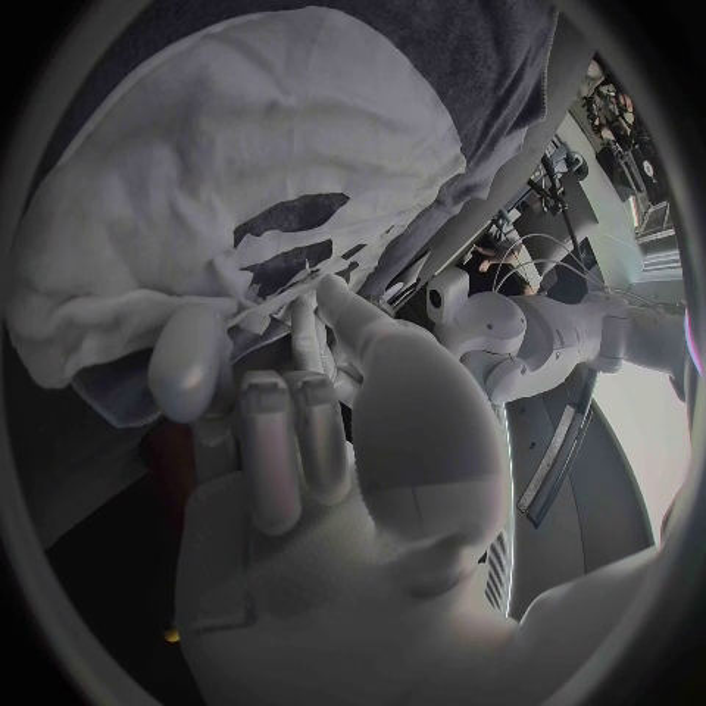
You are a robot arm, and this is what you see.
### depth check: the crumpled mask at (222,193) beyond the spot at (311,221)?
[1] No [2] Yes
1

